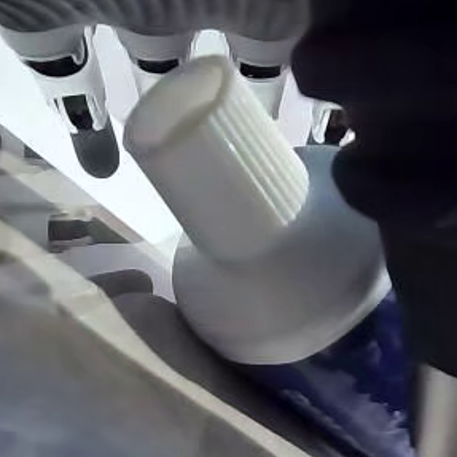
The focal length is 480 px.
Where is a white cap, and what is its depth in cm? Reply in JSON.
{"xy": [220, 161], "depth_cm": 8.7}
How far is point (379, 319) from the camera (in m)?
0.098
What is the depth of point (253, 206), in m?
0.084
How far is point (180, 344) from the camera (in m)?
0.101
